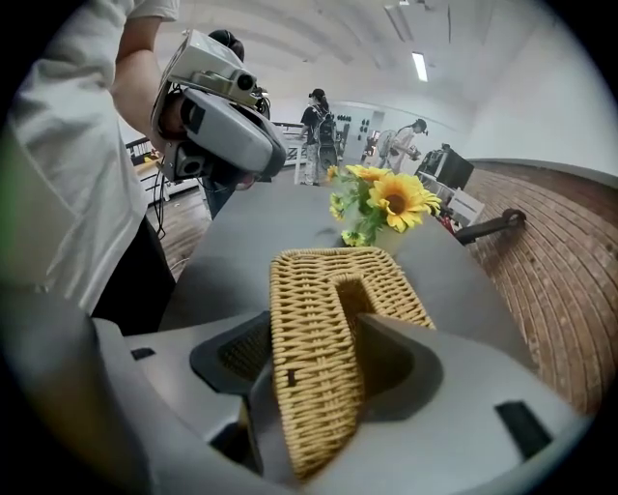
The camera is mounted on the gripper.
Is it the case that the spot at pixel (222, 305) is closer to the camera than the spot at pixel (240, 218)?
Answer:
yes
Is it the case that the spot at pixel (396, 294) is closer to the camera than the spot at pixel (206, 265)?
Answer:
yes
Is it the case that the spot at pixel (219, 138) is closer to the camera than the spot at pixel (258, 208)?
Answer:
yes
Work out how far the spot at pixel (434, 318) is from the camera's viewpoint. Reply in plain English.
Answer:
The camera depth at the spot at pixel (434, 318) is 194 mm.
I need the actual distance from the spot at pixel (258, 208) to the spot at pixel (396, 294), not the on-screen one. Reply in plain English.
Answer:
The segment joining the spot at pixel (258, 208) and the spot at pixel (396, 294) has a length of 367 mm.
